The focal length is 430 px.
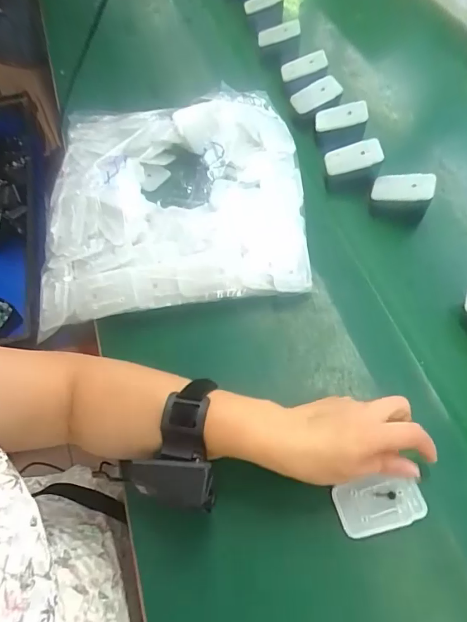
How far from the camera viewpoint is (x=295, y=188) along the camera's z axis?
1.666 feet

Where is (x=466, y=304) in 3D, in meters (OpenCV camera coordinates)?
(0.235, -0.007, 0.432)

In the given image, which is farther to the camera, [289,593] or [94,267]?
[94,267]

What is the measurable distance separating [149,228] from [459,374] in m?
0.352

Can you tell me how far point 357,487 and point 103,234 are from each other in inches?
13.77

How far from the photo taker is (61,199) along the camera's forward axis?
476 mm

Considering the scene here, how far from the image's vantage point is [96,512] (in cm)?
45.2

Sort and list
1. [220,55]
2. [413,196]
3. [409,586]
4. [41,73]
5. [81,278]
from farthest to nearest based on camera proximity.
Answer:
[41,73]
[220,55]
[413,196]
[81,278]
[409,586]

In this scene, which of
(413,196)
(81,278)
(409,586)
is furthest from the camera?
(413,196)

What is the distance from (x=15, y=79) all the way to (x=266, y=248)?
1045 mm

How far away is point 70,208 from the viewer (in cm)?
47.1

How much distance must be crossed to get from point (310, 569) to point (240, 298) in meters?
0.254

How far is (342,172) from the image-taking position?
0.539 metres

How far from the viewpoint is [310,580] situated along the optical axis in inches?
13.01

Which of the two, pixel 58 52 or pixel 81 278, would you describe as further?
pixel 58 52

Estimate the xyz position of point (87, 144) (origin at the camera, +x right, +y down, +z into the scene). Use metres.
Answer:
(-0.182, -0.207, 0.533)

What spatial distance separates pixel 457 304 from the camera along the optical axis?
44.4 centimetres

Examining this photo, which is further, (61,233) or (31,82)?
(31,82)

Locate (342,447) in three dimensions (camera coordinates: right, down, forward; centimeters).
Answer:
(8.1, 10.1, 31.6)

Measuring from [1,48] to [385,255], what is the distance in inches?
43.77

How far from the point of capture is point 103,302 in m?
0.434

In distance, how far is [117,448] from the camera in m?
0.353

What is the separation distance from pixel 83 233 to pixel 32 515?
289 mm
